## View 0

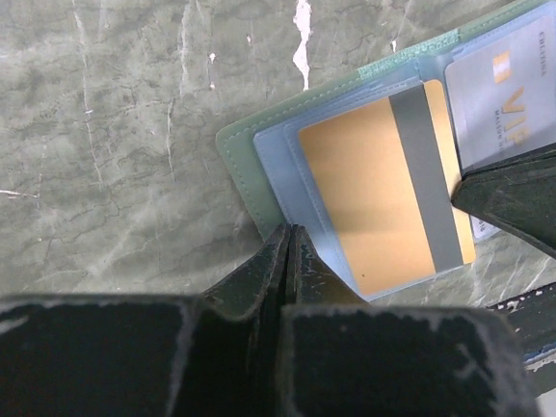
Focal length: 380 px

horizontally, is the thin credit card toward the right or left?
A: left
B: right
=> B
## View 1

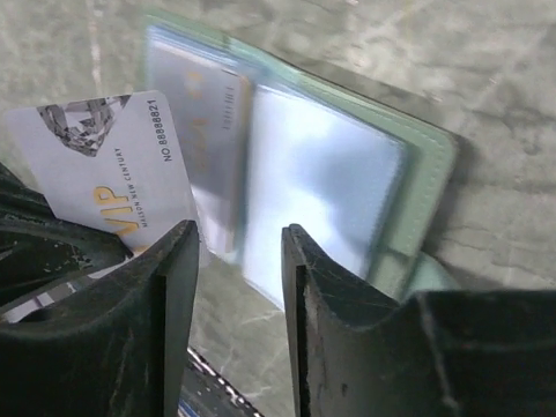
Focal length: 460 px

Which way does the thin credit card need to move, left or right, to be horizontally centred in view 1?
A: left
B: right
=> B
